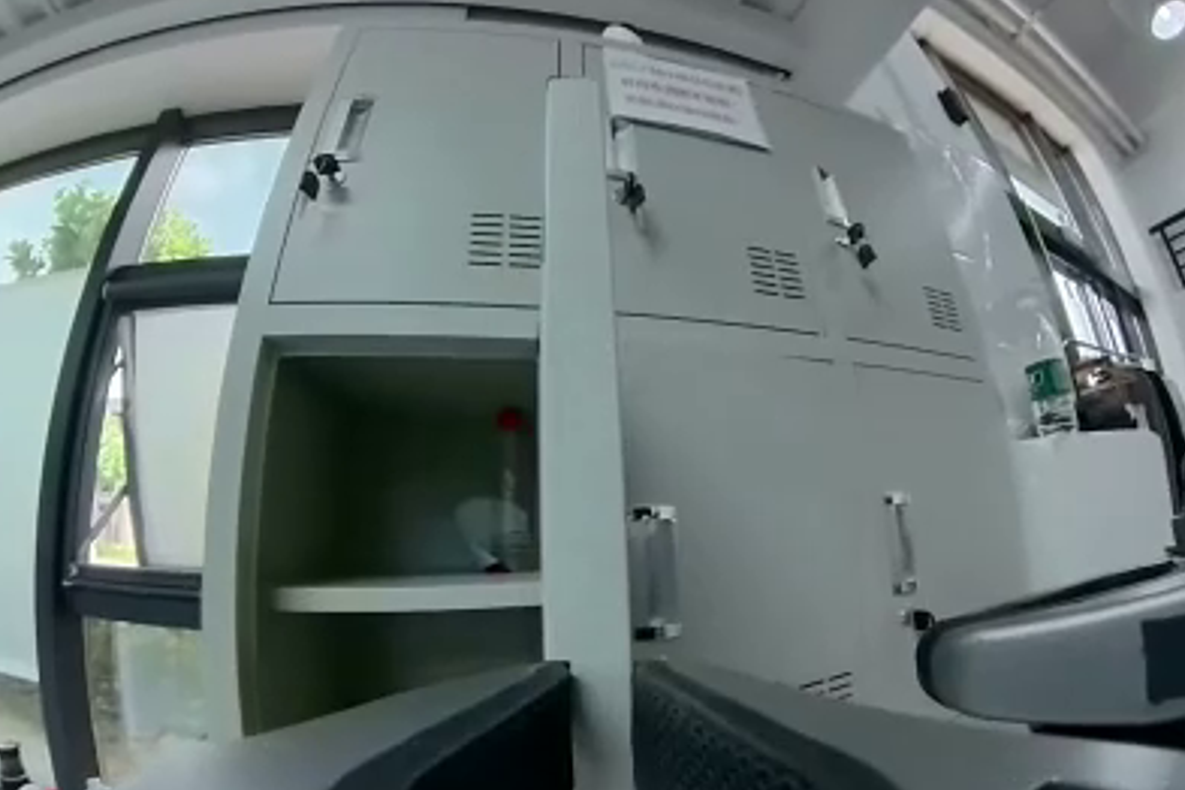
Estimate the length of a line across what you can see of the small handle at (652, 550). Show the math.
Actual size ≈ 10.8 cm
Endpoints: (650, 504), (656, 636)
Size in the image = √((656 − 650)² + (636 − 504)²) = 132 px
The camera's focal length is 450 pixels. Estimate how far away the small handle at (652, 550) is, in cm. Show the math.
Distance from the camera = focal length × actual size ÷ size in the image = 450 × 10.8 ÷ 132 = 36.8 cm
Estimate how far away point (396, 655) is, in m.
0.62
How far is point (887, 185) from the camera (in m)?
0.57
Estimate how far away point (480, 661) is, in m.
0.65
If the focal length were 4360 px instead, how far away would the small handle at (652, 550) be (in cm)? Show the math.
Distance from the camera = focal length × actual size ÷ size in the image = 4360 × 10.8 ÷ 132 = 356.7 cm
